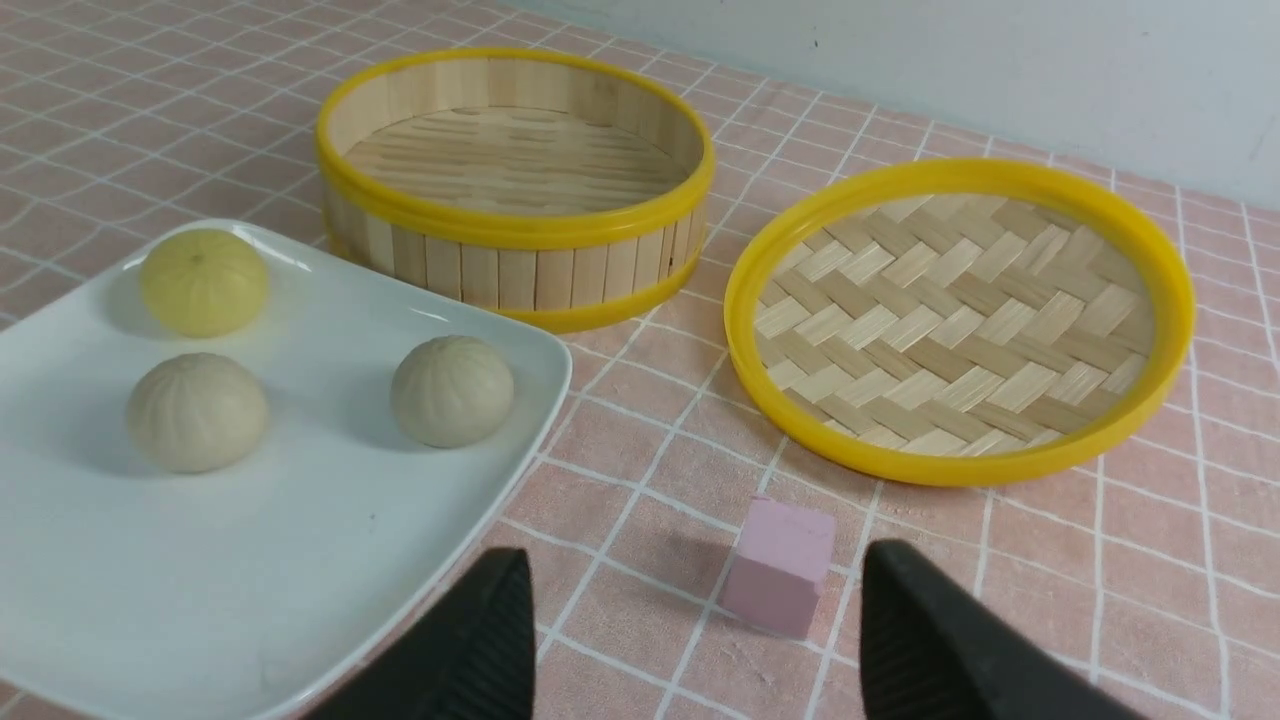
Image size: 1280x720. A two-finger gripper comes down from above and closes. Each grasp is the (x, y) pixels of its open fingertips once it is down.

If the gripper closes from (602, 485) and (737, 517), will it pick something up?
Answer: No

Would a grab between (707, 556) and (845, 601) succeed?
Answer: Yes

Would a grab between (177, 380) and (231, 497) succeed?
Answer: Yes

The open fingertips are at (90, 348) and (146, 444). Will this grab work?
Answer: No

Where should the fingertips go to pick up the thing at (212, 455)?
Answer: [[88, 469], [308, 401]]

